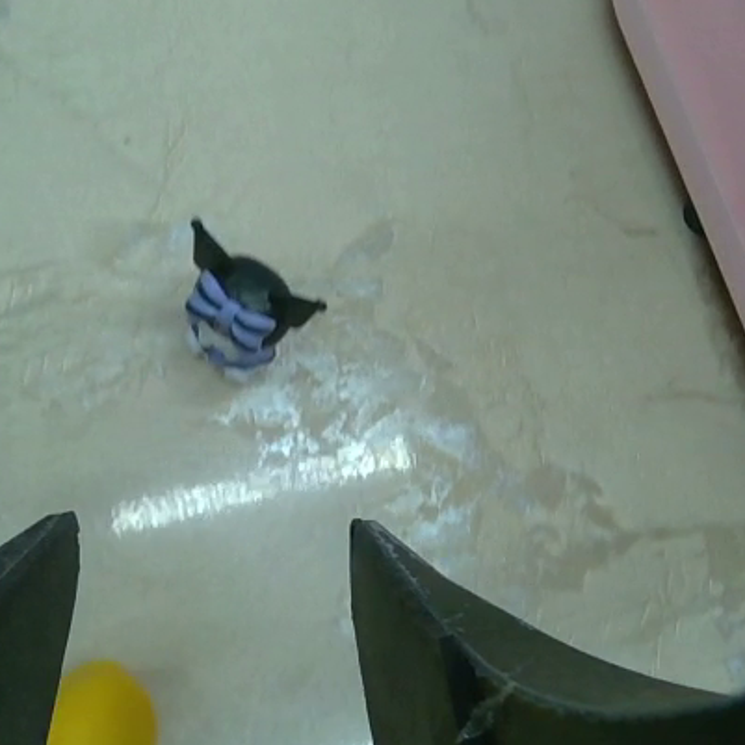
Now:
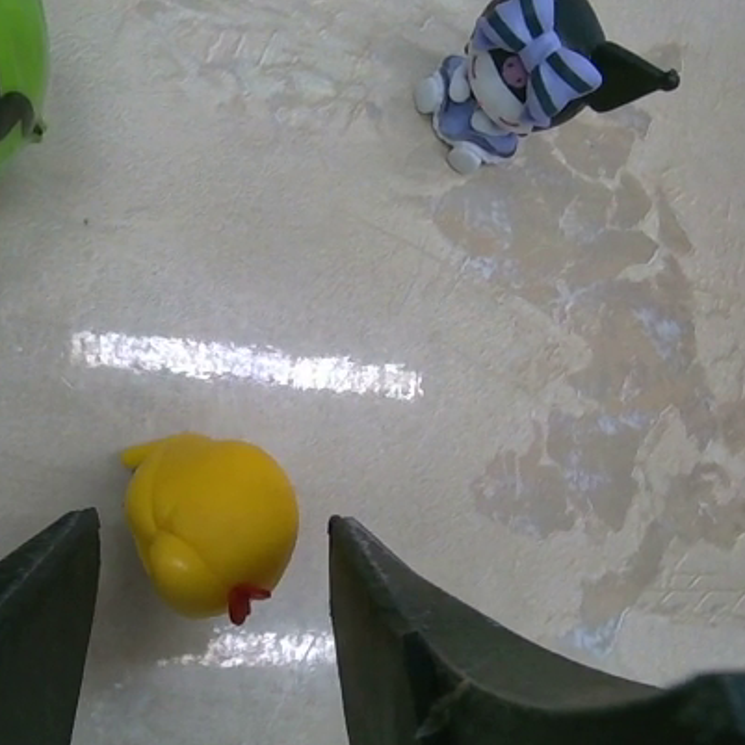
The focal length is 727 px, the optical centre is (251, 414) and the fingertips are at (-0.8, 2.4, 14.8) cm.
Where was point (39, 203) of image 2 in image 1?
out of view
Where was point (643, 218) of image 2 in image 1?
[403, 357]
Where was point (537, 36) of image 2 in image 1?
[220, 307]
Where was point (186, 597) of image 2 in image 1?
out of view
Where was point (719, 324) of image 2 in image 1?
[501, 412]
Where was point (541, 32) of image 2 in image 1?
[220, 305]
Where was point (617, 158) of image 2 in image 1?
[365, 322]
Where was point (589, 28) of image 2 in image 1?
[267, 275]
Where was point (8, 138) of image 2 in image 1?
out of view
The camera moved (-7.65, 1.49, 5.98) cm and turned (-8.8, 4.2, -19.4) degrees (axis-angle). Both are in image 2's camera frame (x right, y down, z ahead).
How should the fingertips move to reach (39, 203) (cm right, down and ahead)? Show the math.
In image 1: out of view, so can't triangulate
Estimated depth ≈ 18.2 cm
Right of the camera = (x - centre x) * depth / focal length = (39 - 251) * 18.2 / 727 = -5.3 cm
Down from the camera = (y - centre y) * depth / focal length = (203 - 414) * 18.2 / 727 = -5.3 cm
Offset = (right, down, depth) - fingertips = (-5.3, -5.3, 18.2) - (-0.8, 2.4, 14.8) = (-4.5, -7.7, 3.4) cm
Would the fingertips close on that exact spot? no
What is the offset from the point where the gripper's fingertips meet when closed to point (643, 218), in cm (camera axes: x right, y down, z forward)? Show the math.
In image 1: (403, 357)
Lens distortion: small
Without the rotation = (403, 357) rotated by (8.8, -4.2, 19.4) degrees = (380, 292)
Parallax in x = 380 - 643 = -263 px
Pixels from centre = 380 - 251 = 129 px
Depth = (focal length * move right - pixels from centre * move ahead) / parallax = (727 * (-7.65) - 129 * 5.98) / (-263) = (-5561.55 - 771.42) / (-263) = -6332.97 / (-263) = 24.1 cm
Right of the camera ≈ 13.2 cm
Down from the camera ≈ -6.6 cm
Offset = (right, down, depth) - fingertips = (13.2, -6.6, 24.1) - (-0.8, 2.4, 14.8) = (14.0, -9.0, 9.3) cm
Would the fingertips close on that exact spot? no
